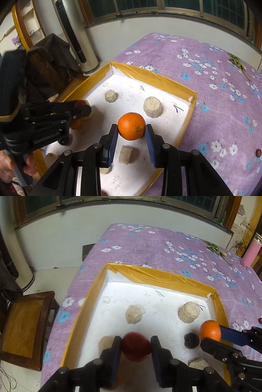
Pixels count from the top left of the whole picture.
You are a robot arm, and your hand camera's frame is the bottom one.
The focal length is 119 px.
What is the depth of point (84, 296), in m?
0.201
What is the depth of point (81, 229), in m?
0.954
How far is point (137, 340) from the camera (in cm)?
11.1
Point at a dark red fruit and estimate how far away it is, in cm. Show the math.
Position in the image: (136, 346)
Opposite edges: (123, 336), (147, 357)
Apparent size = sqrt((147 - 123)^2 + (357 - 336)^2) = 32 px
Real size ≈ 3.1 cm
Depth = focal length * real size / apparent size = 119 * 3.1 / 32 = 11.5 cm
